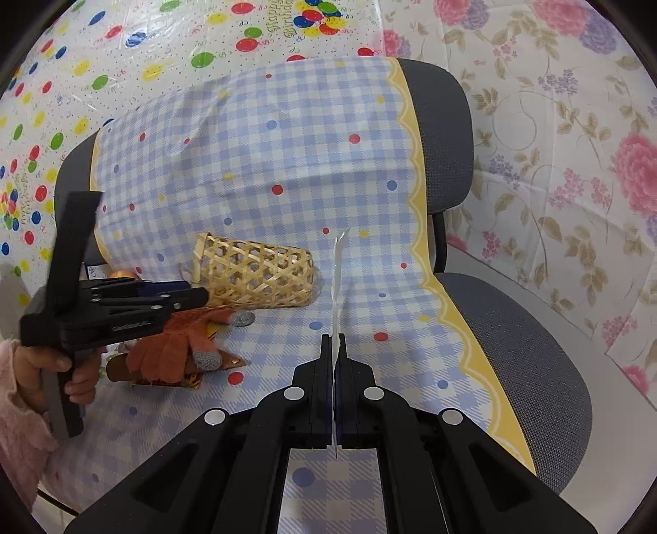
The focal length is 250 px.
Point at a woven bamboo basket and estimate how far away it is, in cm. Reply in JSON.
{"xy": [240, 273], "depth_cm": 25.6}
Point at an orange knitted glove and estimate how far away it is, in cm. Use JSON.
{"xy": [160, 355], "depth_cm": 18.5}
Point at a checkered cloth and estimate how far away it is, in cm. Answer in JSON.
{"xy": [258, 130], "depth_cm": 29.9}
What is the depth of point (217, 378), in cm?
20.4
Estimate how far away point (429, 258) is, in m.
0.39
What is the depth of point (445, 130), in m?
0.30
